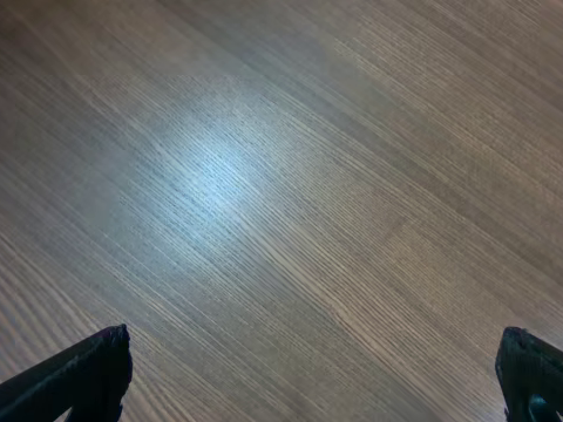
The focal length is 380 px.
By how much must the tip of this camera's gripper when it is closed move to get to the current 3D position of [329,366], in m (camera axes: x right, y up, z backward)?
(0.028, -0.084, -0.191)

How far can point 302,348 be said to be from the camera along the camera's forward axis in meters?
0.289

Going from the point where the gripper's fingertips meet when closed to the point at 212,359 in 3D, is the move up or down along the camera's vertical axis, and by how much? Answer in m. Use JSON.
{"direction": "down", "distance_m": 0.077}

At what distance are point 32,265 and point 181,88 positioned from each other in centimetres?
18.6

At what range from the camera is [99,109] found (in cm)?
34.1

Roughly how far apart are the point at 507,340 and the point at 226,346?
9.35 inches

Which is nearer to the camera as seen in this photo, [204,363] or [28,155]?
[204,363]

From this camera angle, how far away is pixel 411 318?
291 mm

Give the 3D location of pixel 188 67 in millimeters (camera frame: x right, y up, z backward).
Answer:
(-82, 128, -348)

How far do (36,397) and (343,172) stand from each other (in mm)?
276

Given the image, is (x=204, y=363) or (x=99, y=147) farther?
(x=99, y=147)

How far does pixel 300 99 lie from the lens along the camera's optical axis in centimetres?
33.8

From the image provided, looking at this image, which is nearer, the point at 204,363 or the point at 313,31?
the point at 204,363

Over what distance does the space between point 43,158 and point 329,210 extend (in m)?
0.240

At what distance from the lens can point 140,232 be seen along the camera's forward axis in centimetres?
31.5

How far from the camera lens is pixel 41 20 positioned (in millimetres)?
364

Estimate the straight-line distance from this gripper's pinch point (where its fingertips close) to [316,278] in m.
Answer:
0.208

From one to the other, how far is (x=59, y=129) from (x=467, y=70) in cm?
36.5

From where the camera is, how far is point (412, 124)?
12.94 inches

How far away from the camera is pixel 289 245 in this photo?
308mm

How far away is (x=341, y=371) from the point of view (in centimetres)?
28.4

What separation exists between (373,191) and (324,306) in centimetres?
10.3

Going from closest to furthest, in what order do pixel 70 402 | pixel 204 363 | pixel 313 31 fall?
pixel 70 402, pixel 204 363, pixel 313 31

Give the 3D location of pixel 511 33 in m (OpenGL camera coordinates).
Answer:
(0.223, 0.172, -0.347)

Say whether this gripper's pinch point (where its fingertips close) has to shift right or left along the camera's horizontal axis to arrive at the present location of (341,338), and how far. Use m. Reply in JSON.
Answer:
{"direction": "right", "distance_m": 0.039}

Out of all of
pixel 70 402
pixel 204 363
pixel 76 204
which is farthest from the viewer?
pixel 76 204

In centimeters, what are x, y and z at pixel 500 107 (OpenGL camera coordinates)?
(20.0, 9.5, -33.0)
